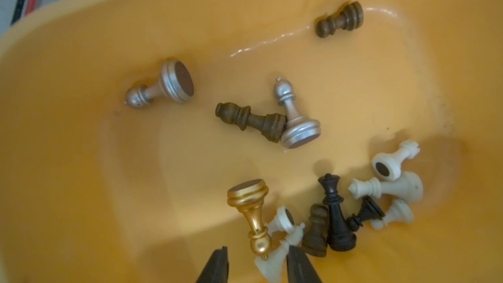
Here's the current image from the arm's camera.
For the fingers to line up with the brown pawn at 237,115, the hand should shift 0.5 inches left.
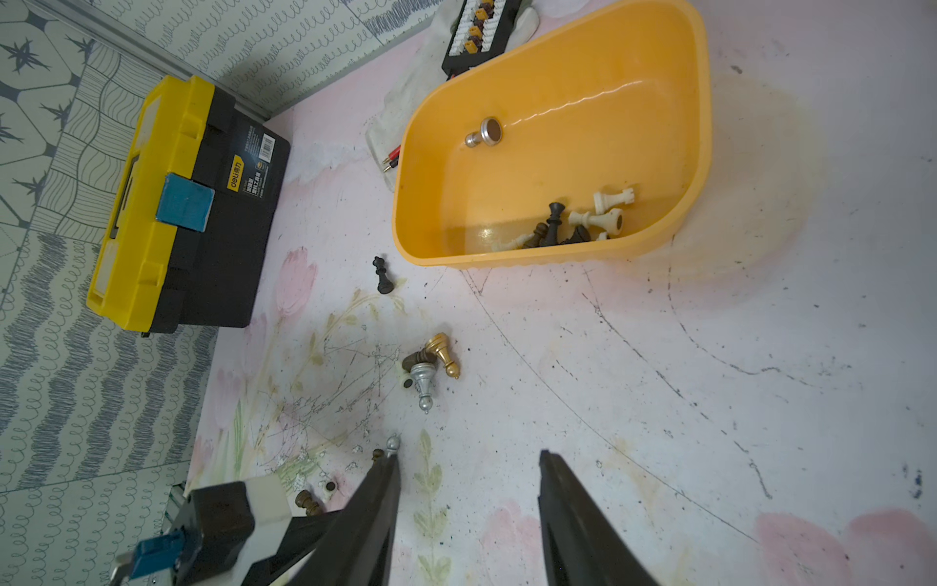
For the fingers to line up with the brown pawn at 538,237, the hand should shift 2.4 inches right.
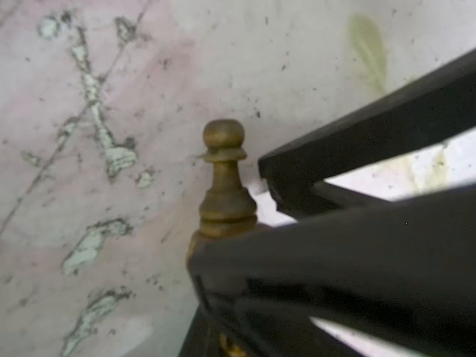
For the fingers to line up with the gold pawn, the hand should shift 0.1 inches left.
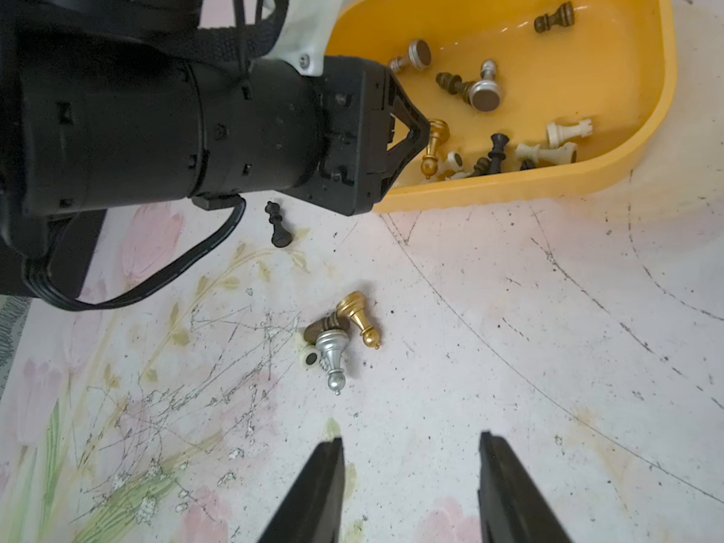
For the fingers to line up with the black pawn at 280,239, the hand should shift 4.5 inches left.
